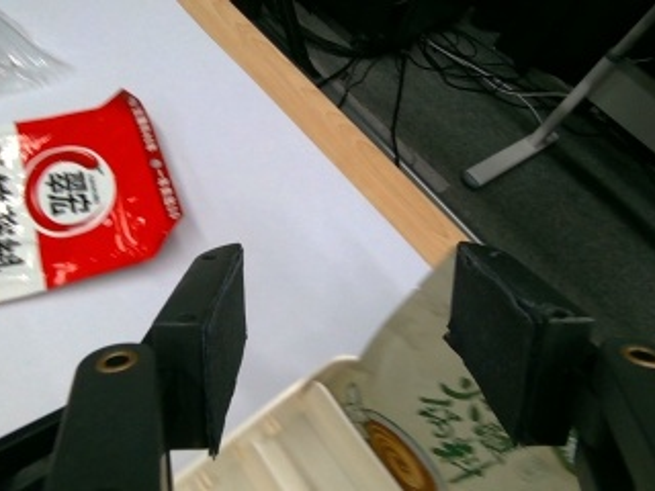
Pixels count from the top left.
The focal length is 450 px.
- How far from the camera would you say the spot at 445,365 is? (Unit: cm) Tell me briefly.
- Approximately 21.9 centimeters.
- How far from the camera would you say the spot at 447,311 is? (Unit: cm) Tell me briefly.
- Approximately 20.3 centimeters.
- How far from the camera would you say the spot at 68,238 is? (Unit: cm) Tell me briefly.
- Approximately 30.4 centimeters.
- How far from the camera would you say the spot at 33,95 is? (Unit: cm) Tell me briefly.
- Approximately 36.9 centimeters.
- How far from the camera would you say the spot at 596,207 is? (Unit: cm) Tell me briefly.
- Approximately 158.9 centimeters.
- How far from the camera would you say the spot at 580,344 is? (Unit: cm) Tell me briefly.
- Approximately 7.1 centimeters.
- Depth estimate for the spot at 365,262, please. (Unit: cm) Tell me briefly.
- I'd estimate 37.5 centimeters.
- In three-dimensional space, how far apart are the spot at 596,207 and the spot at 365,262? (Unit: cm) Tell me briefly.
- roughly 152.5 centimeters
